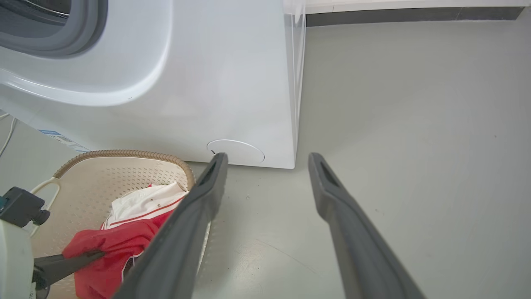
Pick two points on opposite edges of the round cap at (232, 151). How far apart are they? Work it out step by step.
Real size ~ 11.4 cm
Edge pixels: (207, 148), (264, 156)
Size in the image = sqrt((264 - 207)**2 + (156 - 148)**2) = 58 px
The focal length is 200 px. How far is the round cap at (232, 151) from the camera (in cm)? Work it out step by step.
Depth = focal length * real size / size in the image = 200 * 11.4 / 58 = 39.3 cm
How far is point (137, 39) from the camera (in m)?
0.23
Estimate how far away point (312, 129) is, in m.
0.52
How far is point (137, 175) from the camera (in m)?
0.44
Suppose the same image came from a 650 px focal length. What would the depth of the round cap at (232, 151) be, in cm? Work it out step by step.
Depth = focal length * real size / size in the image = 650 * 11.4 / 58 = 127.8 cm
